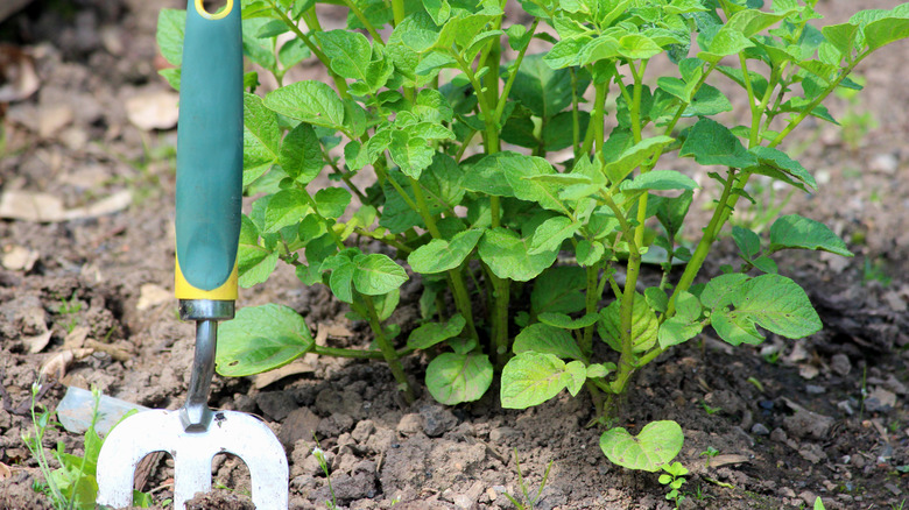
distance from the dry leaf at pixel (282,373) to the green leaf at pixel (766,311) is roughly 28.3 cm
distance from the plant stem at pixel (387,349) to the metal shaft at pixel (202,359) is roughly 11.5 cm
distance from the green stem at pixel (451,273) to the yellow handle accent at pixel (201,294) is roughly 13.6 cm
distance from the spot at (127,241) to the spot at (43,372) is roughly 21.3 cm
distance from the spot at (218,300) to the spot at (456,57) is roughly 16.1 cm
